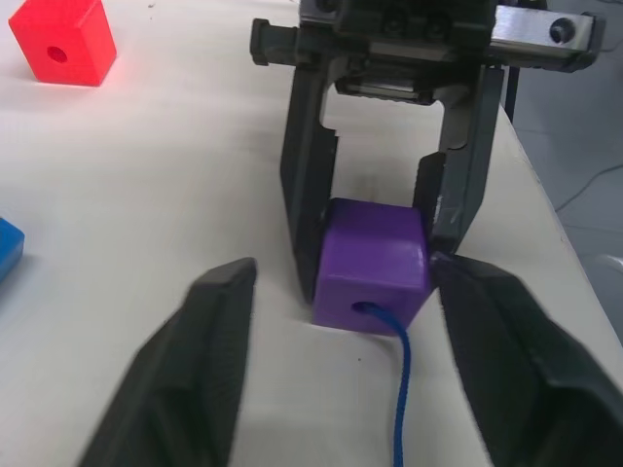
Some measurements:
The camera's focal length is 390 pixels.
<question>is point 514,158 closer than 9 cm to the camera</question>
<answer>No</answer>
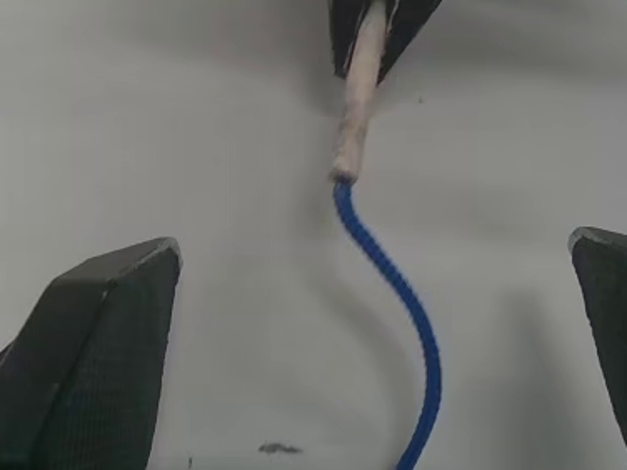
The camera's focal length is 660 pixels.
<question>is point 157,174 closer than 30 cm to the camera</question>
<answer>Yes</answer>
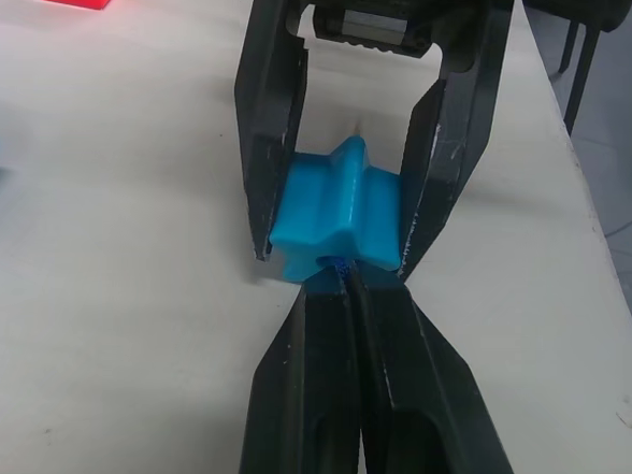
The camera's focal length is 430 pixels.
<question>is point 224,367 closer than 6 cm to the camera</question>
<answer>No</answer>
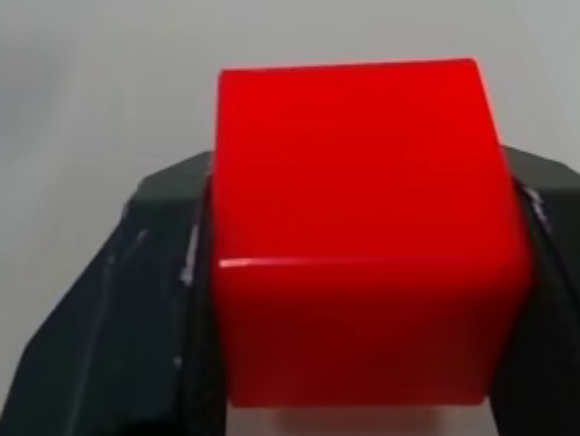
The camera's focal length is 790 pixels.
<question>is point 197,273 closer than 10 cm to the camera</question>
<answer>Yes</answer>
